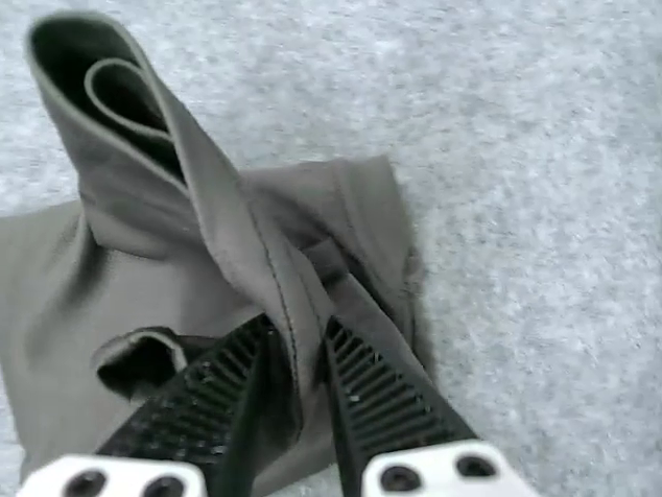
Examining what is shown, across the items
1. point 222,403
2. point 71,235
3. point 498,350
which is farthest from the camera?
point 498,350

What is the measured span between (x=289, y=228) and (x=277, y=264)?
88 mm

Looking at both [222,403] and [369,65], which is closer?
[222,403]

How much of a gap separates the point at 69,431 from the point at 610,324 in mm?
249

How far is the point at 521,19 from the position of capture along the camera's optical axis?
0.26m

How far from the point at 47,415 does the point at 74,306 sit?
0.04 meters

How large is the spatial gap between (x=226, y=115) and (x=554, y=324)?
19.1cm

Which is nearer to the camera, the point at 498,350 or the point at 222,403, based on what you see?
the point at 222,403

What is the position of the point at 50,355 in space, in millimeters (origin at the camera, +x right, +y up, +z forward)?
(-110, -42, 185)

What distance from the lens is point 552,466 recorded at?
0.741ft

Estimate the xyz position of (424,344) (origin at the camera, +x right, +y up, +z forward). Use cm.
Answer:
(4.4, -4.5, 22.7)

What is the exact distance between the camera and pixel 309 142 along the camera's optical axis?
233 mm

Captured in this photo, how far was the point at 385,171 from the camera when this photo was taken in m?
0.23

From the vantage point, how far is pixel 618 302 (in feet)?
0.80

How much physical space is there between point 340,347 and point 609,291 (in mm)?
189

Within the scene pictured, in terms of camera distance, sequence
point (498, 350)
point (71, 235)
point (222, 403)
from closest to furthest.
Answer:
point (222, 403) < point (71, 235) < point (498, 350)

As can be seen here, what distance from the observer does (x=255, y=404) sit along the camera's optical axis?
101mm

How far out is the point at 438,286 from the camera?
233 mm

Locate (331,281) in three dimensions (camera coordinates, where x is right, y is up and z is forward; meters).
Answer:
(0.000, -0.014, 0.207)

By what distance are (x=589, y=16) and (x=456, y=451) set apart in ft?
0.92

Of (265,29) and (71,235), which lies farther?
(265,29)

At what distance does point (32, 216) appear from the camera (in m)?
0.20

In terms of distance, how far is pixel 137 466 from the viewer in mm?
72
